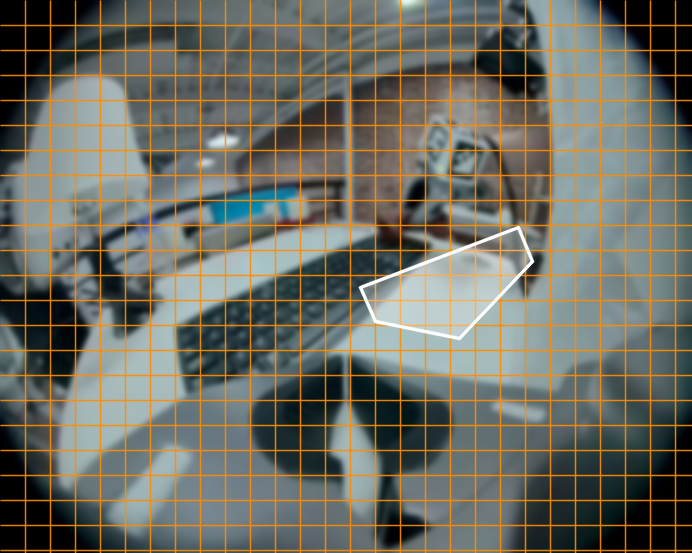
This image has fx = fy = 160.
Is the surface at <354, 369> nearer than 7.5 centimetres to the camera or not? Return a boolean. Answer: false
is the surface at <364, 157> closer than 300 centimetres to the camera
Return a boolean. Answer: true
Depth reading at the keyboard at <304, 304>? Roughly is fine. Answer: The camera is separated from the keyboard at <304, 304> by 17 centimetres.
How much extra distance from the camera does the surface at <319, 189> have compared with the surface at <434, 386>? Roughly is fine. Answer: From the camera, the surface at <319, 189> is more distant than the surface at <434, 386> by 249 centimetres.
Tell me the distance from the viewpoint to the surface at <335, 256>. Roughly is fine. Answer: From the viewpoint of this photo, the surface at <335, 256> is 27 centimetres away.
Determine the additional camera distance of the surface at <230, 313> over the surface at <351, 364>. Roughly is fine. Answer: How much farther the surface at <230, 313> is than the surface at <351, 364> from the camera: 5 centimetres.
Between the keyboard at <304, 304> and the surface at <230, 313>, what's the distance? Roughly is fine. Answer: distance from the keyboard at <304, 304> to the surface at <230, 313> is roughly 8 centimetres
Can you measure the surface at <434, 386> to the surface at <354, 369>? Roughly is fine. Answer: As the crow flies, the surface at <434, 386> to the surface at <354, 369> is 5 centimetres.
